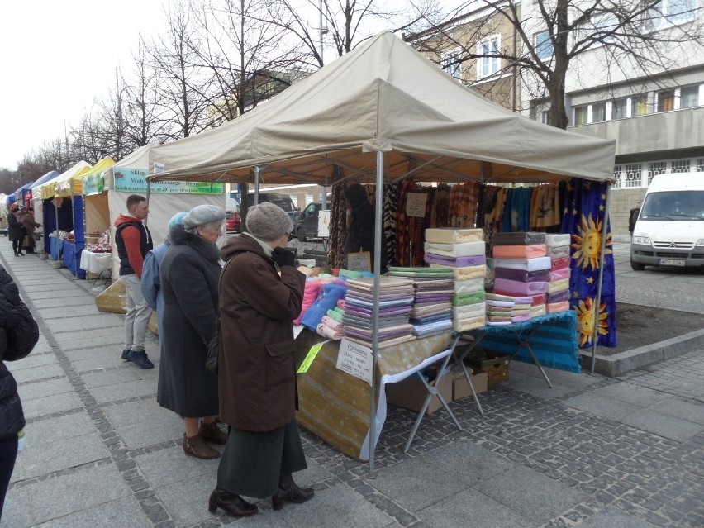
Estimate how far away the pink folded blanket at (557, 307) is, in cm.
450.0
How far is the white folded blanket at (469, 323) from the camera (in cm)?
379.9
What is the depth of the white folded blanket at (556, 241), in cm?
442.4
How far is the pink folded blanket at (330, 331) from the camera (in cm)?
350.6
